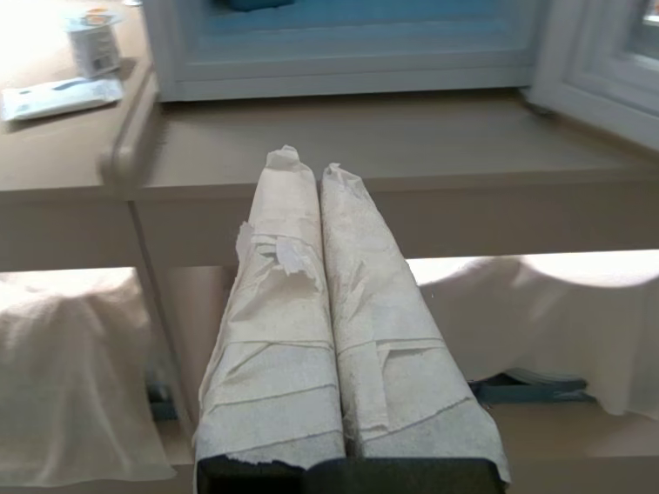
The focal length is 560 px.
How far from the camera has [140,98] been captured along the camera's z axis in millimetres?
518

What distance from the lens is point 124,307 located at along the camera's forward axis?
0.749 metres

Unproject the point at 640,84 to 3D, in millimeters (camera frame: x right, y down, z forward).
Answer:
(233, -124, 452)

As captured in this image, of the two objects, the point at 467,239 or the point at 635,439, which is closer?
the point at 467,239

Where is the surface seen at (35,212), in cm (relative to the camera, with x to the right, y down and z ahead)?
(-25.6, -2.9, 46.8)

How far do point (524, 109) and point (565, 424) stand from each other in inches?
20.30

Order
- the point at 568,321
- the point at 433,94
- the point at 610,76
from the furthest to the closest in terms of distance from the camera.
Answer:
the point at 568,321
the point at 433,94
the point at 610,76

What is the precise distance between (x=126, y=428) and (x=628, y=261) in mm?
693

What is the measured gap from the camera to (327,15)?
0.588m

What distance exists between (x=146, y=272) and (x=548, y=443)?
618 mm

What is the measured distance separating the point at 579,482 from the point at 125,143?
794mm

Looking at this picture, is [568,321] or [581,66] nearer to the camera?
[581,66]

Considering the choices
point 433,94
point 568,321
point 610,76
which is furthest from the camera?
point 568,321

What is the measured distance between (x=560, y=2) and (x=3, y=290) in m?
0.759

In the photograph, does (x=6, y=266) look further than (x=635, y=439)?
No

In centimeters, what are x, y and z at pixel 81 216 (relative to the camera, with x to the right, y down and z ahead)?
(-21.9, -2.6, 47.9)

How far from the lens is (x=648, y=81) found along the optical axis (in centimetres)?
44.7

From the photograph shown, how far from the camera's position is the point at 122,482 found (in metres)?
0.804

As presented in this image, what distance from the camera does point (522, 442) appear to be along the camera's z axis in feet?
2.758

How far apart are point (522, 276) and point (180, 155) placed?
0.464 m

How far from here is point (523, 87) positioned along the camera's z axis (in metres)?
0.558

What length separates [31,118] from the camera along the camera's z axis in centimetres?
53.5

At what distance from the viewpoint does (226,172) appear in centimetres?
47.3
